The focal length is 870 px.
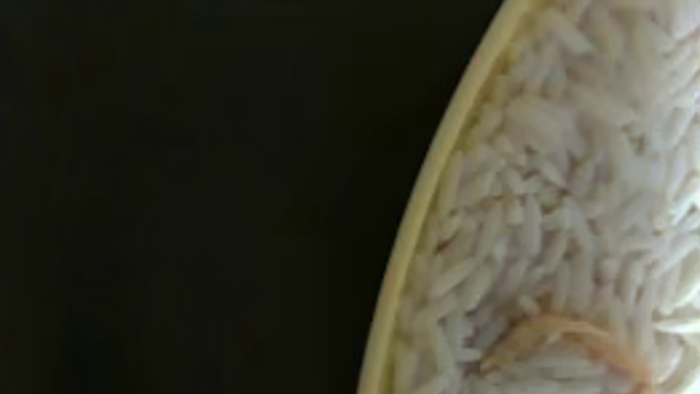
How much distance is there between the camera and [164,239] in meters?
0.094

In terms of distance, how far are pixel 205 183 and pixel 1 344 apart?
0.028 metres

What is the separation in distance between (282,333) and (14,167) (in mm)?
35

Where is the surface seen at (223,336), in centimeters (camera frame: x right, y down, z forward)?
(-1.4, 1.6, 9.6)

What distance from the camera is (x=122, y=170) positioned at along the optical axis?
0.304 feet

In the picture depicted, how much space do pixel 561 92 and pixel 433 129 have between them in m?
0.014

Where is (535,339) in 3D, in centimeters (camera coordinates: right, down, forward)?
(2.0, 1.5, 9.5)

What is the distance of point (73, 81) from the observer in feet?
0.299

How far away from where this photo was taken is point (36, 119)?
0.090 meters

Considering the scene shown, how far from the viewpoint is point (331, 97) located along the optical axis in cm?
9.8

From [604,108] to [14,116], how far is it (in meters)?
0.062

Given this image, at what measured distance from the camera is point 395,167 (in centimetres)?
10.0

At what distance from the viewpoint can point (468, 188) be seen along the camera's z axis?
3.70 inches

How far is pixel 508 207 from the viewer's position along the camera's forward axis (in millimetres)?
94

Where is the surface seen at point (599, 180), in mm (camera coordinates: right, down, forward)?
(26, -1, 96)

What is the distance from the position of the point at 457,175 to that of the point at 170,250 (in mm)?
32

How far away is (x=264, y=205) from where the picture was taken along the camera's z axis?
9.7 centimetres
